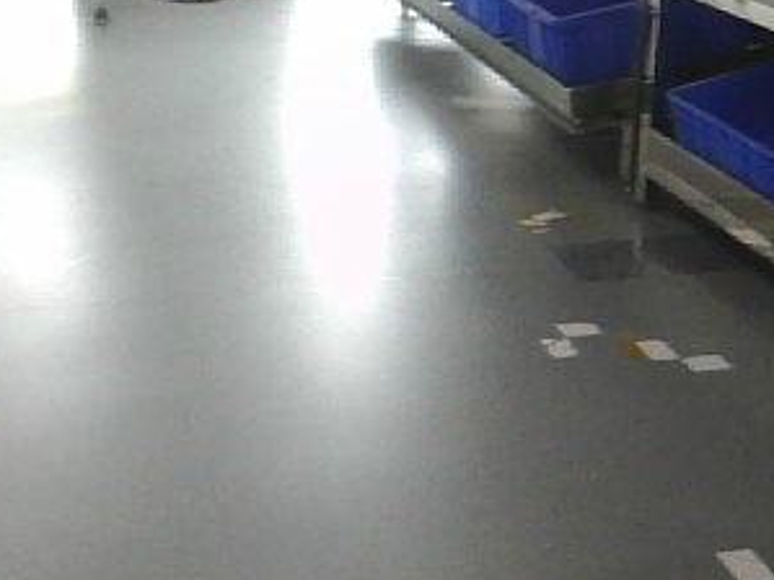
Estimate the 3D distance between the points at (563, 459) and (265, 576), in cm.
47.9
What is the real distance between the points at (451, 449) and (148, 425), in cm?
45.8
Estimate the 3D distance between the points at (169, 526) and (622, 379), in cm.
78.6
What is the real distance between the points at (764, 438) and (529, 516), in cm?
45.7
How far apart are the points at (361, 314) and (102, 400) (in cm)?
51.1
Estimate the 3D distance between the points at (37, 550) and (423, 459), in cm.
54.7
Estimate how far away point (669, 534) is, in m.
1.631
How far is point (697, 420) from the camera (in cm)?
192.1
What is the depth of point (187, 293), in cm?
237.3
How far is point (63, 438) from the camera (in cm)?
186.5
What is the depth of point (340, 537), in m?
1.655
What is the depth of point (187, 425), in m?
1.906
